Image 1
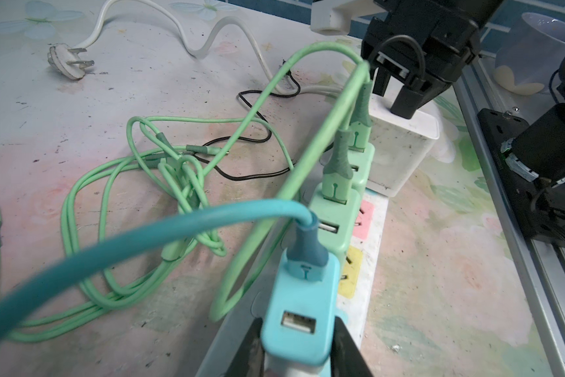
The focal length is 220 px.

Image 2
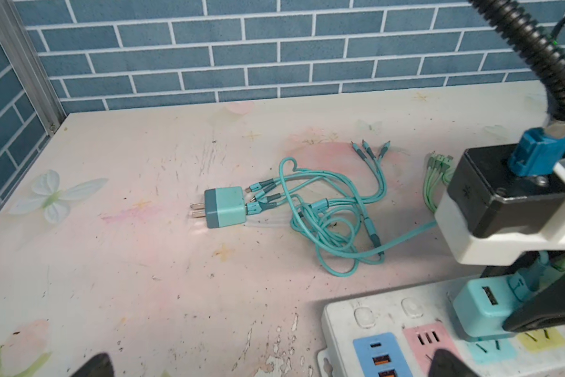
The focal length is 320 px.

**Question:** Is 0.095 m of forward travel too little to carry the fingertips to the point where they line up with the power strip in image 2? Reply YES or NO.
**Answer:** YES

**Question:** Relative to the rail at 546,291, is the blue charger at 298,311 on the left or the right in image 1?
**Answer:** left

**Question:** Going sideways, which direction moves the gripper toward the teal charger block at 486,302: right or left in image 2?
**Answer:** right

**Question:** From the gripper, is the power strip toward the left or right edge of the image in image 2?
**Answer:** right

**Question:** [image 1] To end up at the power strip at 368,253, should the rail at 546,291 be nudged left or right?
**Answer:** left

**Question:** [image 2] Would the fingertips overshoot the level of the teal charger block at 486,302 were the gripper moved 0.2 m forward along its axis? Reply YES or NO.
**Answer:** YES

